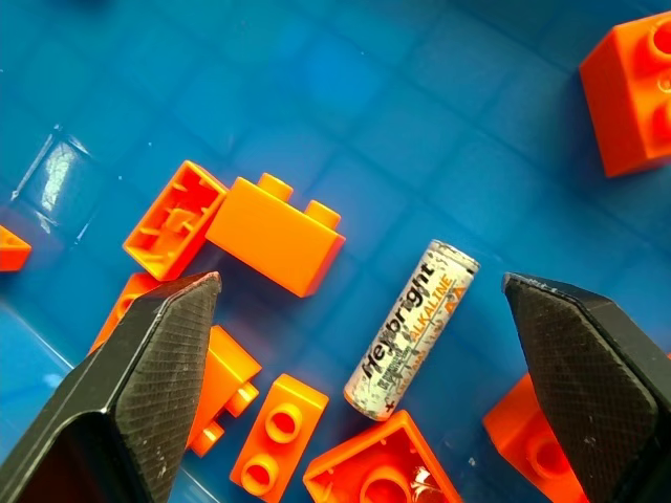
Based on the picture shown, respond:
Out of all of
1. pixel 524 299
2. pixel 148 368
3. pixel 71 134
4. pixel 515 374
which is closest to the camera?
pixel 148 368

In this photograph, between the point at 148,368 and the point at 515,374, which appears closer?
the point at 148,368

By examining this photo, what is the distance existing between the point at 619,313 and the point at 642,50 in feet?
0.222

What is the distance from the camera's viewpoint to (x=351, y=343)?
0.402 ft

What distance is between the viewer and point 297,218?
10.8 cm

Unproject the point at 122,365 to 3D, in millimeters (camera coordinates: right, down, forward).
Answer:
(-32, 17, 62)

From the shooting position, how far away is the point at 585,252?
11.3 cm

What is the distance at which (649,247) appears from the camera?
0.110 meters

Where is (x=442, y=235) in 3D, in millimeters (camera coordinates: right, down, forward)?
(33, -5, 120)

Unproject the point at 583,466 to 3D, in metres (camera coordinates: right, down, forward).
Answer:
(0.045, 0.038, 0.072)

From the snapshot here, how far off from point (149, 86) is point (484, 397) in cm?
14.5

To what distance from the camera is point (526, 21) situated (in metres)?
0.117

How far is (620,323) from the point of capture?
0.223 feet

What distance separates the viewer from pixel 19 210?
14.4 cm

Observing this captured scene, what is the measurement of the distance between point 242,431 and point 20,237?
0.103m

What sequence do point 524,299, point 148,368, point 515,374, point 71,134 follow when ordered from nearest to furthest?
1. point 148,368
2. point 524,299
3. point 515,374
4. point 71,134

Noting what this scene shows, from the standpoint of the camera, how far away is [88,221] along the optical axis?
140mm

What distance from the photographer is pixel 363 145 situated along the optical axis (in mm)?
126

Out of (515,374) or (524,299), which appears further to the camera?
(515,374)

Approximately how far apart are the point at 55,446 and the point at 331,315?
8.0 centimetres

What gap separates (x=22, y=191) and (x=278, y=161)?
9.4cm

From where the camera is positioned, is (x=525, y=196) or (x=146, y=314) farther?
(x=525, y=196)

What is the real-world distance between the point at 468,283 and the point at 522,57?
6.8 centimetres
